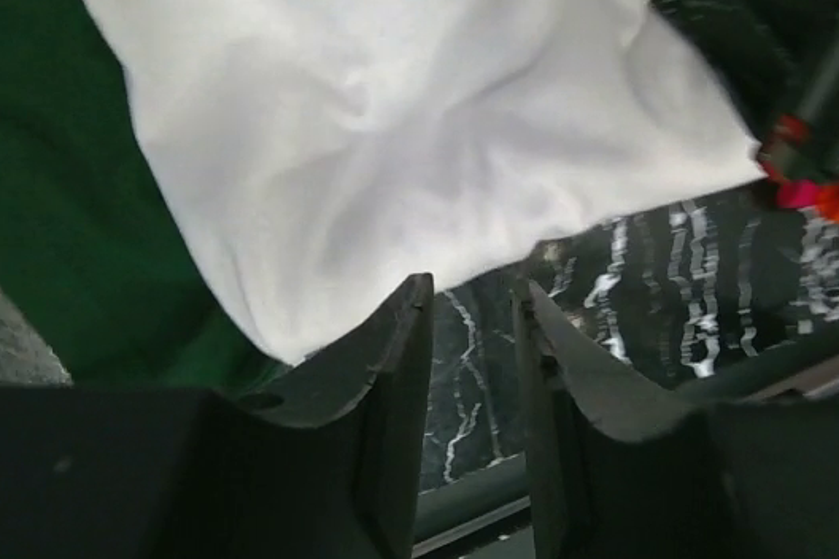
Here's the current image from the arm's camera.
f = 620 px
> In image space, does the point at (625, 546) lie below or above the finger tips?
Below.
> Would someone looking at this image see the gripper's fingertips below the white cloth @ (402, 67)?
Yes.
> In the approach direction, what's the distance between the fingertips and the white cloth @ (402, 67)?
10.7 centimeters.
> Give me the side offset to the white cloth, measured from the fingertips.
2.7 centimeters to the left.
